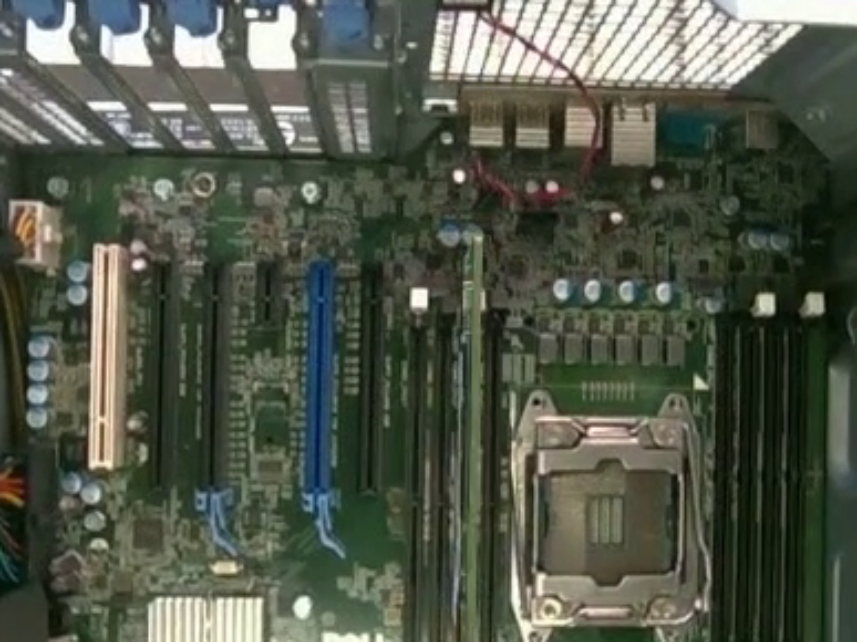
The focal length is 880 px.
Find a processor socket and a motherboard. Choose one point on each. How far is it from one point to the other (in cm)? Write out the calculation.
Processor socket: at (607, 521), depth ≈ 35.1 cm
Motherboard: at (362, 348), depth ≈ 34.8 cm
Offset across the image ≈ 12.1 cm
Depth offset = 35.1 - 34.8 = 0.3 cm
Total distance = sqrt(offset across the image^2 + depth offset^2) = sqrt(12.1^2 + 0.3^2) = 12.1 cm
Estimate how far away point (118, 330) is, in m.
0.337
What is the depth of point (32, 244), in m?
0.321
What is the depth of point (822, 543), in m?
0.357
